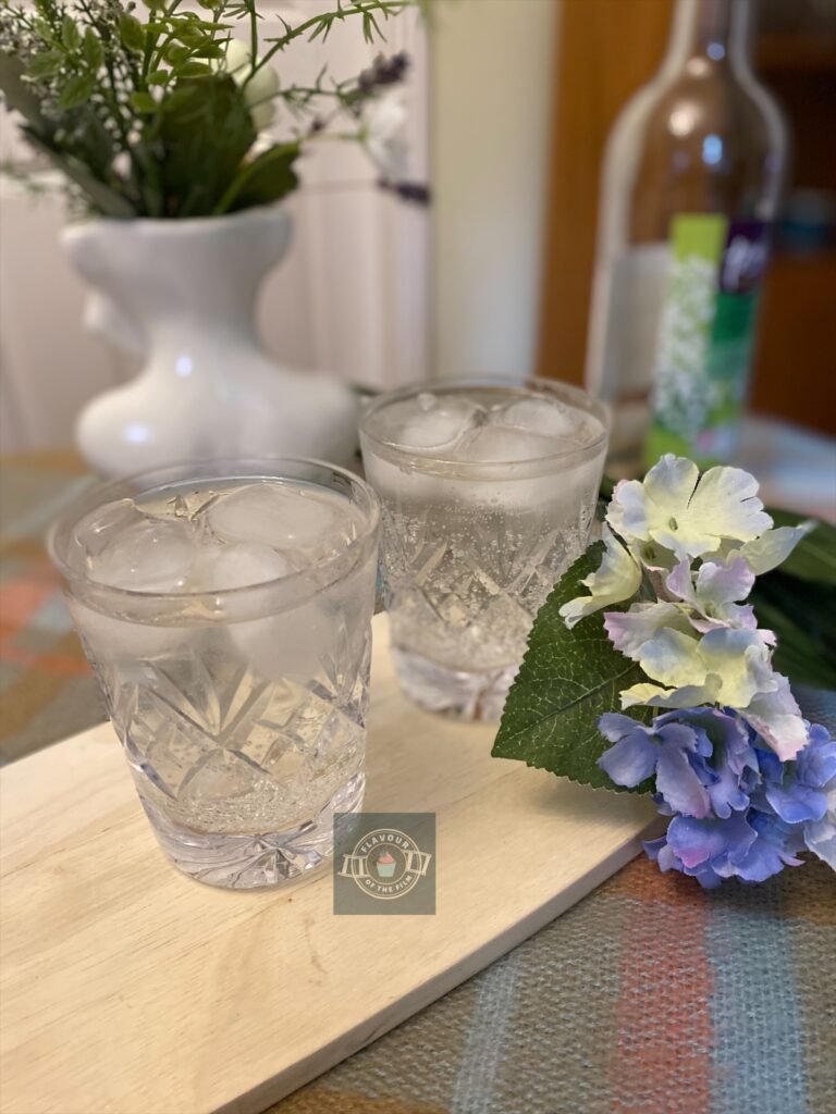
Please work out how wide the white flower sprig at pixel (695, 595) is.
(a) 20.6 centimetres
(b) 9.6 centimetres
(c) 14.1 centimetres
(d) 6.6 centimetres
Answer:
(d) 6.6 centimetres
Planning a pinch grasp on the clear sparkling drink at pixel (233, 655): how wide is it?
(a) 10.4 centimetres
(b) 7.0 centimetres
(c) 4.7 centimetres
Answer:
(b) 7.0 centimetres
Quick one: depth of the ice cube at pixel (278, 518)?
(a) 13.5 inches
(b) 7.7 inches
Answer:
(a) 13.5 inches
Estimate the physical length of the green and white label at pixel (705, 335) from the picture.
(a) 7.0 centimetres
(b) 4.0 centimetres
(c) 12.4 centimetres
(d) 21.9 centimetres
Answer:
(c) 12.4 centimetres
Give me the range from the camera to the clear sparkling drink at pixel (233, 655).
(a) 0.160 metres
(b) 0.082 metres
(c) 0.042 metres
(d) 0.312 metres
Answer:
(d) 0.312 metres
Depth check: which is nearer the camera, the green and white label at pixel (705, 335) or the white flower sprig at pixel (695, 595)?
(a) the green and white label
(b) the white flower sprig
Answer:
(b) the white flower sprig
